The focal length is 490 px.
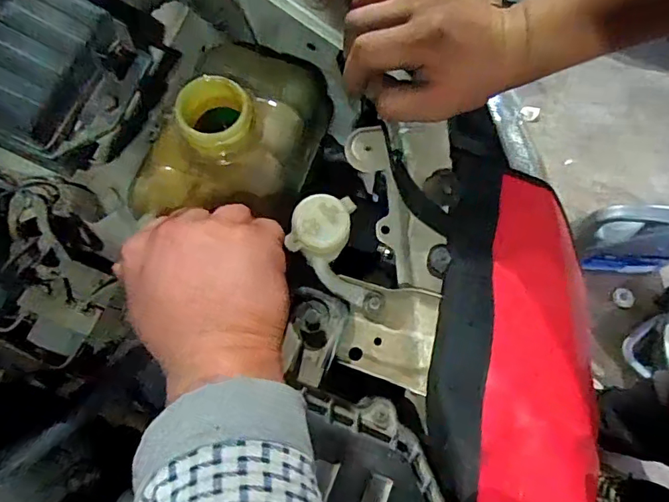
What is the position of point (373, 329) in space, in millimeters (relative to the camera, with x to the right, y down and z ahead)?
(30, 59, 370)

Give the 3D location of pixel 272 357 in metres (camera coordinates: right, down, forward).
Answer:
(-0.033, 0.056, 0.257)

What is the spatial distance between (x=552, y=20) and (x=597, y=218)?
2.568 feet

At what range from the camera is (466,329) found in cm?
34.9

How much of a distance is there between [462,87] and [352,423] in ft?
0.773

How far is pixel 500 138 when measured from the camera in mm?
408

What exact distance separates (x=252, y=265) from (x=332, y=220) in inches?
3.66

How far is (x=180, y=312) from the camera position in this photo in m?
0.254

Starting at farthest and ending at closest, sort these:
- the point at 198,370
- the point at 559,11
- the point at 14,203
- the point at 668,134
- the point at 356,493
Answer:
the point at 668,134 → the point at 14,203 → the point at 559,11 → the point at 356,493 → the point at 198,370

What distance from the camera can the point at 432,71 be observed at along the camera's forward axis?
0.314 meters

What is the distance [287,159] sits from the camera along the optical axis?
14.58 inches

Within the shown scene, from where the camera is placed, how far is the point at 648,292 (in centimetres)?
112.1

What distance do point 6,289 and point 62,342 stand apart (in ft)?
0.624

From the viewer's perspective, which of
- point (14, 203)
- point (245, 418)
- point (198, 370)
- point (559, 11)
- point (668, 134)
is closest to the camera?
point (245, 418)

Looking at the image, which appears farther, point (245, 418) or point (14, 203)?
point (14, 203)

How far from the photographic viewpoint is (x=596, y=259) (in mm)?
1089

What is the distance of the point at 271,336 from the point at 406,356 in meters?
0.141

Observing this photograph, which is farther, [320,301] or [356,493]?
[320,301]

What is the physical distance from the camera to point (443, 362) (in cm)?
34.9

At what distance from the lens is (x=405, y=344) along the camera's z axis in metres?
0.367

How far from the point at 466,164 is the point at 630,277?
0.967 m

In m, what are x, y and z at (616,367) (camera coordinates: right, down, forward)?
(0.633, 0.261, 1.095)

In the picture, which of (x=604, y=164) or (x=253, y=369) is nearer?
(x=253, y=369)
